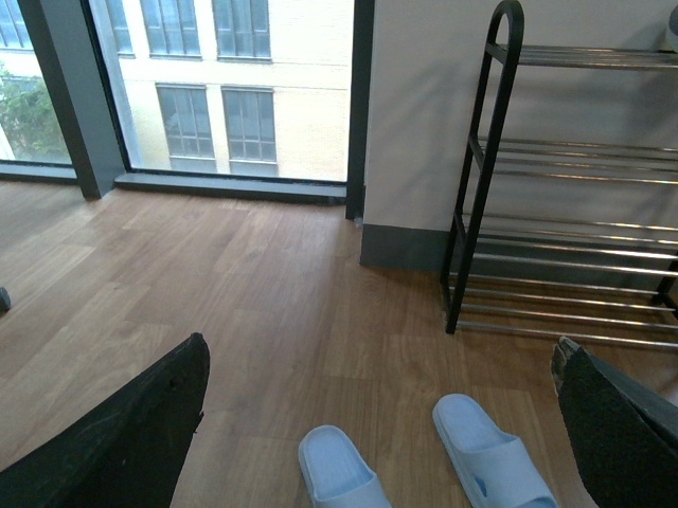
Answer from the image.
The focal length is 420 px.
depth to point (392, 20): 29 in
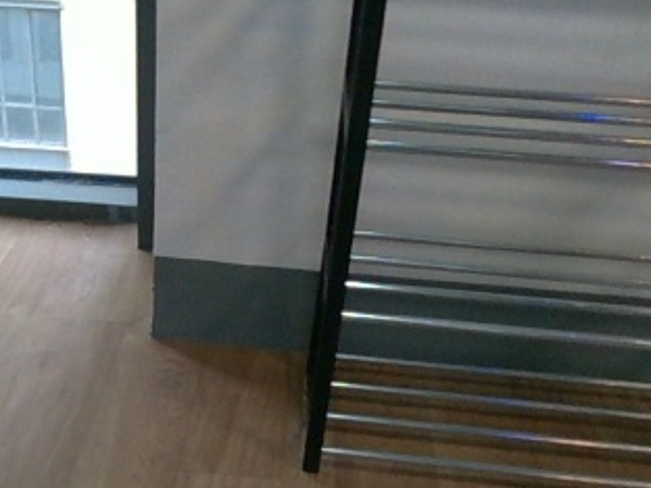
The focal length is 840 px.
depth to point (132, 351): 39 in
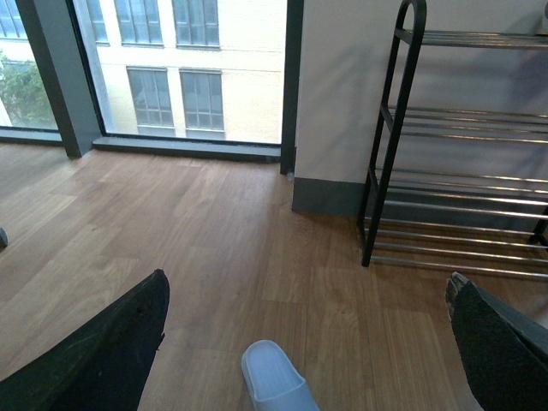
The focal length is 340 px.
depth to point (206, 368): 25 in
